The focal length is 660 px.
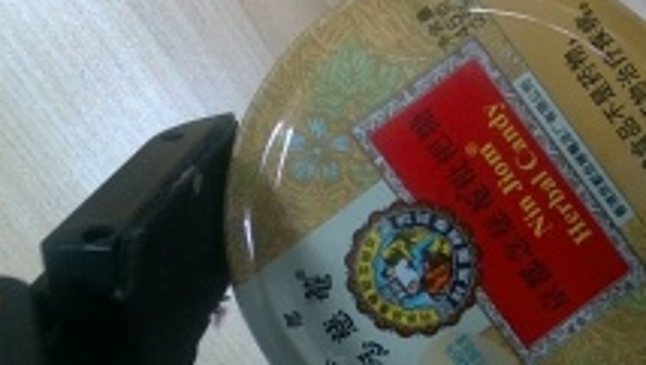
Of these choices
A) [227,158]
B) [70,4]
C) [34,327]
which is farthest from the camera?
[70,4]

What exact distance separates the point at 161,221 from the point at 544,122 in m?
0.047

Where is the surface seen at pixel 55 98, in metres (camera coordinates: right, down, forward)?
(-0.082, -0.027, 0.214)

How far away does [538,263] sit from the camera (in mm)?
81

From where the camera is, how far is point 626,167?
7.8cm

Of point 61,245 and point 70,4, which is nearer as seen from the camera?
point 61,245

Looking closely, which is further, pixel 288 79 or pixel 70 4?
pixel 70 4

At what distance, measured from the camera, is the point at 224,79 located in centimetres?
21.1

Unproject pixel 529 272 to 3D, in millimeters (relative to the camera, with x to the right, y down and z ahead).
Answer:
(26, 11, 81)

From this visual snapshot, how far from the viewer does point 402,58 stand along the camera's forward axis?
81 mm

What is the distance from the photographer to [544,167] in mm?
79

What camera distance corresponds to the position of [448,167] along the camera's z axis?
8.1cm

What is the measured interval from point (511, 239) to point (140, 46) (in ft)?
0.522

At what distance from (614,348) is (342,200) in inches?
1.55

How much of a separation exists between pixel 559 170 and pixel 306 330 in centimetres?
3.8

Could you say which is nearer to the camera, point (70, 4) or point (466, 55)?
point (466, 55)

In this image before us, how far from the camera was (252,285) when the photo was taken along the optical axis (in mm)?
89

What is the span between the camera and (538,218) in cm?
8.0

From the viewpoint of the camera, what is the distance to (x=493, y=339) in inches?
3.26

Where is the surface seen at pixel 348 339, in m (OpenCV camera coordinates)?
(0.004, 0.020, 0.086)

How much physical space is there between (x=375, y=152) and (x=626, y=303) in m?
0.037

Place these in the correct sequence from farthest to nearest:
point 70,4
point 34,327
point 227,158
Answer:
point 70,4 > point 227,158 > point 34,327

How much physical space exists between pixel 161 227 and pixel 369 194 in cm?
2.5
